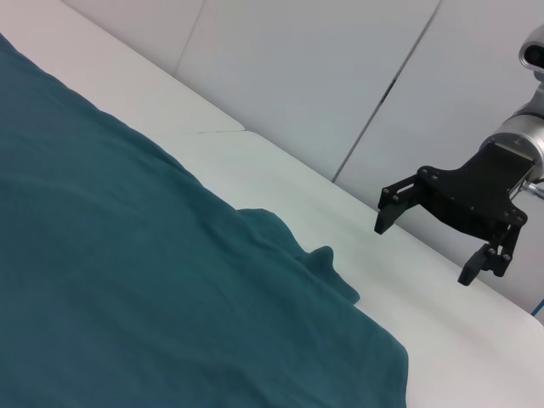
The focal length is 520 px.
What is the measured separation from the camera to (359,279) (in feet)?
1.973

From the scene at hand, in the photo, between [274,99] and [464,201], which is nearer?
[464,201]

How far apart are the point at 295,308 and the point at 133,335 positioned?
169mm

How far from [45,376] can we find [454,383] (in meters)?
0.374

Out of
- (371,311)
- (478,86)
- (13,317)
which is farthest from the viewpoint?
(478,86)

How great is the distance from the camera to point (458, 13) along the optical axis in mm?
784

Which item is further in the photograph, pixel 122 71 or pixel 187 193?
pixel 122 71

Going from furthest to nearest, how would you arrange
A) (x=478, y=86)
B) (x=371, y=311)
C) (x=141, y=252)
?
(x=478, y=86) > (x=371, y=311) > (x=141, y=252)

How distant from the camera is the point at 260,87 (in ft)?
3.120

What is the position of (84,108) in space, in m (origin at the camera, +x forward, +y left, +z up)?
(0.644, 0.225, 0.122)

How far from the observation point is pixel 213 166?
0.694m

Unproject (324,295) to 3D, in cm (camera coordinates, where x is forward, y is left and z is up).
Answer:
(51.2, -5.7, -8.8)

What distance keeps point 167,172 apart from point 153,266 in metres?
0.194

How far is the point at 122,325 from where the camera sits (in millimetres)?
348

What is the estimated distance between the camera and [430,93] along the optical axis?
81.6 cm

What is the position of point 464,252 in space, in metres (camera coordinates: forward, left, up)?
(0.850, -0.323, -0.075)

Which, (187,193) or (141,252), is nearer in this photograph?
(141,252)

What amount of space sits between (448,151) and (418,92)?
105 millimetres

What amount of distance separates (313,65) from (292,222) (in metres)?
0.362

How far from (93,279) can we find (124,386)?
9.7 centimetres

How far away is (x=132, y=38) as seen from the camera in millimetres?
1055

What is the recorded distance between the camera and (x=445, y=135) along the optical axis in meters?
0.818

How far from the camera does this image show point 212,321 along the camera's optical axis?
1.300 ft
